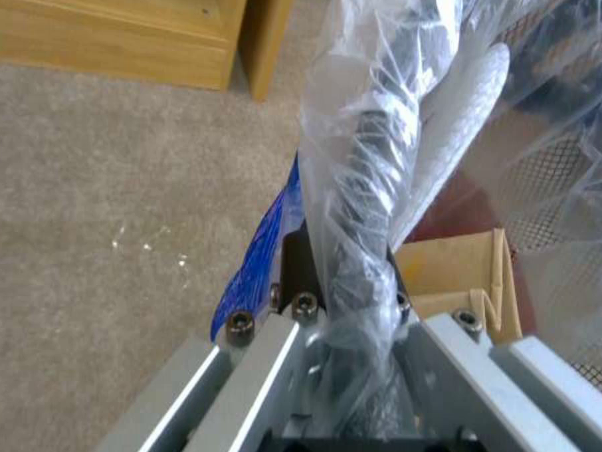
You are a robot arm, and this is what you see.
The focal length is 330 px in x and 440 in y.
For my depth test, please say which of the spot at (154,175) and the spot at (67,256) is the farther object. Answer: the spot at (154,175)
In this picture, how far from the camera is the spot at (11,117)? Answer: 47.2 centimetres
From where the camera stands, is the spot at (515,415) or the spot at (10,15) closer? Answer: the spot at (515,415)
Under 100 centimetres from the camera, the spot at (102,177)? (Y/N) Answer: Y
